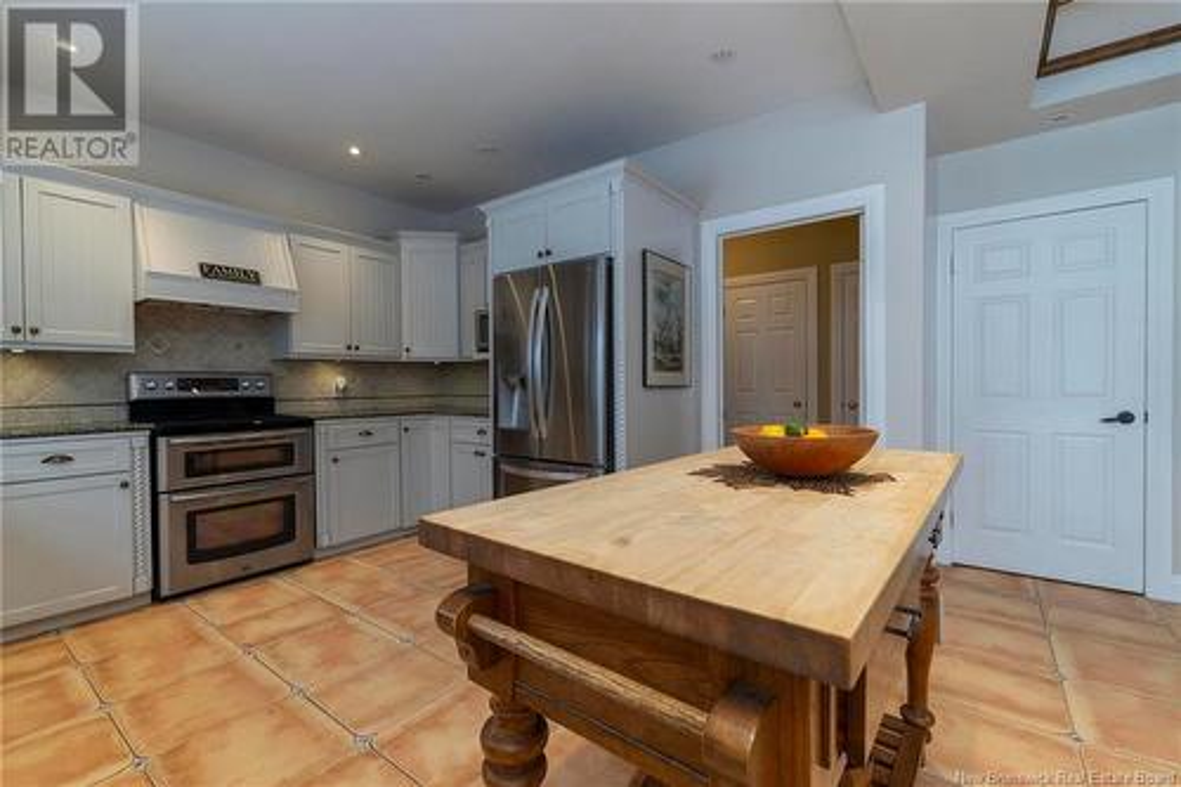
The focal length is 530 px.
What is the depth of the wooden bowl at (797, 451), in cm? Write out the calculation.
Edge pixels: (732, 436), (878, 438)
Real size ≈ 31.3 cm
Size in the image = √((878 − 732)² + (438 − 436)²) = 146 px
Distance = focal length × real size ÷ size in the image = 530 × 31.3 ÷ 146 = 113.6 cm
